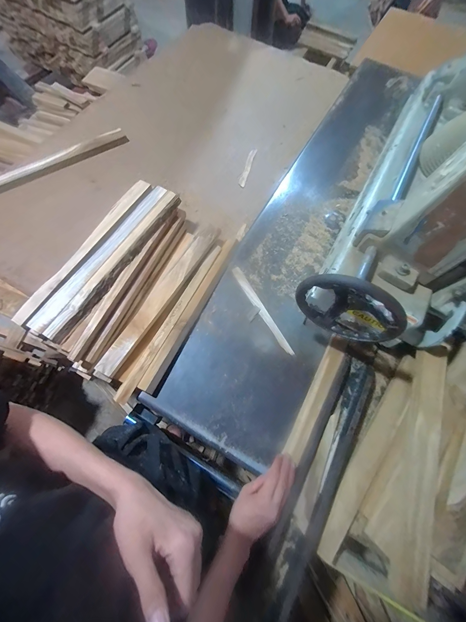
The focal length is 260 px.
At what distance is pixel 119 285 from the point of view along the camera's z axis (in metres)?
0.638

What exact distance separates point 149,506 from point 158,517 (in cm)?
1.6

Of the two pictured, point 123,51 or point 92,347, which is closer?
point 92,347

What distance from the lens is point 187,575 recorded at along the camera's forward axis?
0.870ft

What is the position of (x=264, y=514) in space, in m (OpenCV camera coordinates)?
(0.057, 0.370, 0.480)

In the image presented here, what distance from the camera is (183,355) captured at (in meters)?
0.657

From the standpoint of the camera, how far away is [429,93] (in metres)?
0.760

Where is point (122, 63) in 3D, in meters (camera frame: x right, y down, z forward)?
(-0.842, -1.885, 2.011)

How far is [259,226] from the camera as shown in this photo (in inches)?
31.85

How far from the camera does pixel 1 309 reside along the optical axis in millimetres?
729

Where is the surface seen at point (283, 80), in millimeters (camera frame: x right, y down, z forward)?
(217, -991, 1139)

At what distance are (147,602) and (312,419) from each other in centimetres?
43.7

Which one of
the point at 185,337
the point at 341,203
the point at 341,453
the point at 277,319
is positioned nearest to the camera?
the point at 341,453

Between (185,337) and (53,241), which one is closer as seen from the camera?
(185,337)

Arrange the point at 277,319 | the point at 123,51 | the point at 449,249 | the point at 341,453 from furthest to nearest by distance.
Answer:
the point at 123,51
the point at 277,319
the point at 341,453
the point at 449,249

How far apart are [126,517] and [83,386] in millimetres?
1278

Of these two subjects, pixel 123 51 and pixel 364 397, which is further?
pixel 123 51

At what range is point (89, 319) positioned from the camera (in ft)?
1.969

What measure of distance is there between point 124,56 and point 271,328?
251.7 centimetres

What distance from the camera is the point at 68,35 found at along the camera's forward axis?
1.771m

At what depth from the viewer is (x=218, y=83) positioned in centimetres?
109.9

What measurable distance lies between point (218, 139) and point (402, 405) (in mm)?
1029

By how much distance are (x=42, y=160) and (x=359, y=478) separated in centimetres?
127.9
